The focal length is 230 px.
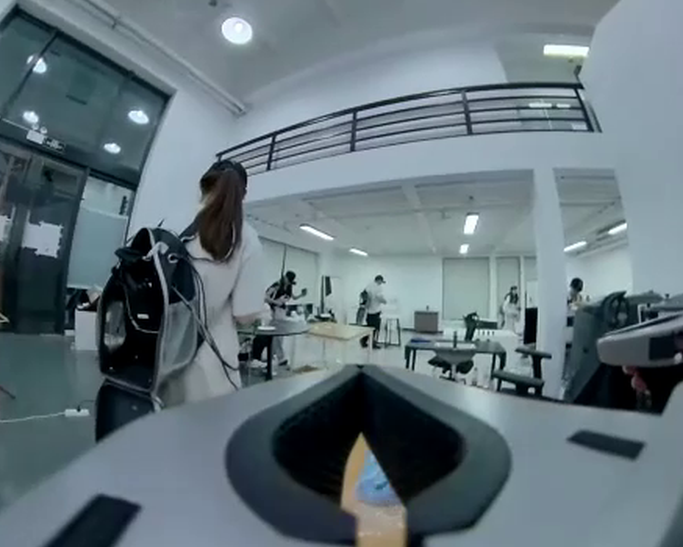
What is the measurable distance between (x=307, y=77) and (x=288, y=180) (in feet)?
7.050

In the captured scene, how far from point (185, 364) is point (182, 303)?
6.84 inches

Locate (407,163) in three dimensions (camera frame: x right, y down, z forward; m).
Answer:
(0.716, -1.214, 2.356)

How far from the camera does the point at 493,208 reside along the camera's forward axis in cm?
305.9

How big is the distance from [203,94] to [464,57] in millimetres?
4541

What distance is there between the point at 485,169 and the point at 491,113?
874 millimetres

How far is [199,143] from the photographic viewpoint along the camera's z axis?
362.7 cm

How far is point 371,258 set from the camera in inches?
208.28

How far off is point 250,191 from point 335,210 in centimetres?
141.9

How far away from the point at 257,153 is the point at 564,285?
15.099ft

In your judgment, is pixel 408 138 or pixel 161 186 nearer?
pixel 408 138

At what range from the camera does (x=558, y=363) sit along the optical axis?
165.0cm

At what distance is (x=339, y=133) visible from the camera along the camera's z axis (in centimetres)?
297.0

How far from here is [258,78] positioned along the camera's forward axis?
340.4 cm

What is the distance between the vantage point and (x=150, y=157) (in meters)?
2.948

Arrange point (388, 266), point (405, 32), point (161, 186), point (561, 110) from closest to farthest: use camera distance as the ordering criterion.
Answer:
point (561, 110)
point (405, 32)
point (161, 186)
point (388, 266)

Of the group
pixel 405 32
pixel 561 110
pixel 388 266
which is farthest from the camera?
pixel 388 266

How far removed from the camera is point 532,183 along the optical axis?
189.0cm

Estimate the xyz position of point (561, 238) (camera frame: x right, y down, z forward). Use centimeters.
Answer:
(206.7, -28.7, 167.3)

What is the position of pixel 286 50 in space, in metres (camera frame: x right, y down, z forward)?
(-0.969, -3.572, 2.835)

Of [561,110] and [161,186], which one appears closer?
[561,110]

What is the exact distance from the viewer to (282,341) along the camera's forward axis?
3300 mm

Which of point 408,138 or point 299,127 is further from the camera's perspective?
point 299,127
